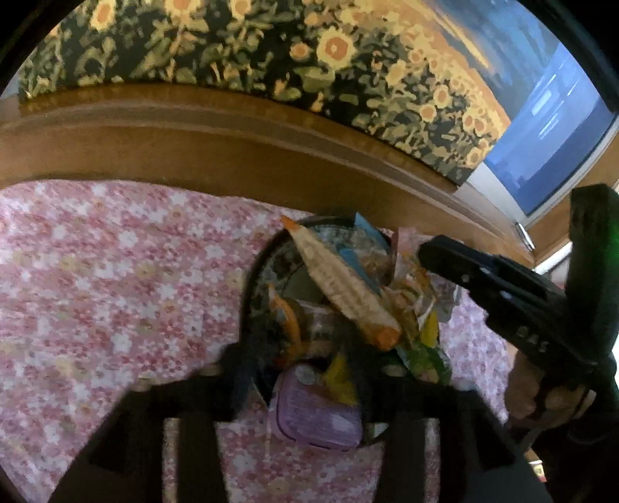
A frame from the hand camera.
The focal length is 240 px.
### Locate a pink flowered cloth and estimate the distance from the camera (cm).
(x=96, y=278), 10.7 centimeters

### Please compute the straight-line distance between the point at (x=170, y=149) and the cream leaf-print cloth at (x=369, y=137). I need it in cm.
cream leaf-print cloth not found

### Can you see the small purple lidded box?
yes

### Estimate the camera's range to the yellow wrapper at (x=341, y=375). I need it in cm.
11.6

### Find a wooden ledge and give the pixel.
(x=193, y=155)

